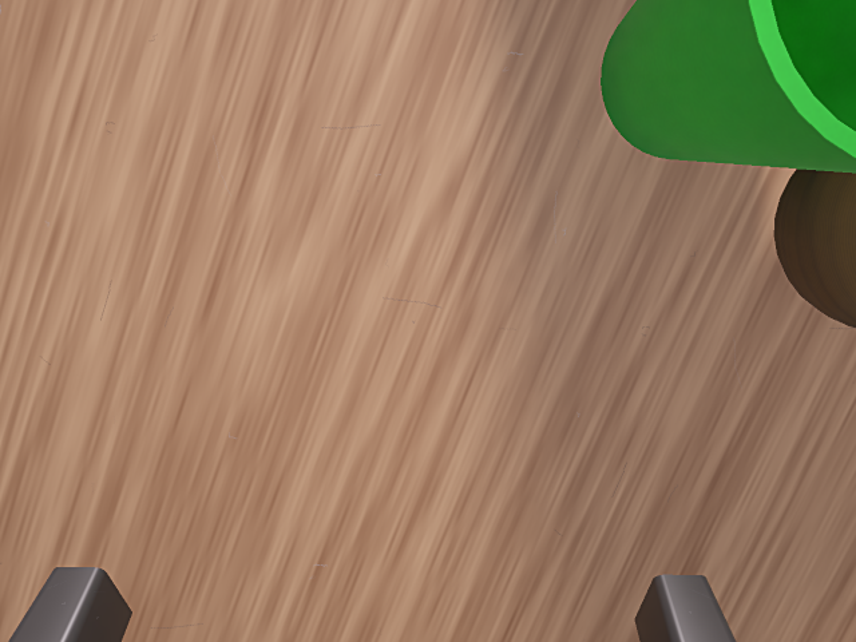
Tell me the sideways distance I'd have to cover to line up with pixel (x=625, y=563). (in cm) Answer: Right 7.3 cm.
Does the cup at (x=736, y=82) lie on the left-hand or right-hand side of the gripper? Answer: Right.
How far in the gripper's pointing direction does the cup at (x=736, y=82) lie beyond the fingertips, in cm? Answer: Around 4.3 cm.
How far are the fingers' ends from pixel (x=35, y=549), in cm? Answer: Around 13.4 cm.
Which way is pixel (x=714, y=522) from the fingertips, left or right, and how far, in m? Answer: Right 0.101 m.
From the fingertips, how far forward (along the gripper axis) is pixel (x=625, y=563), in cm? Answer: Around 4.8 cm.
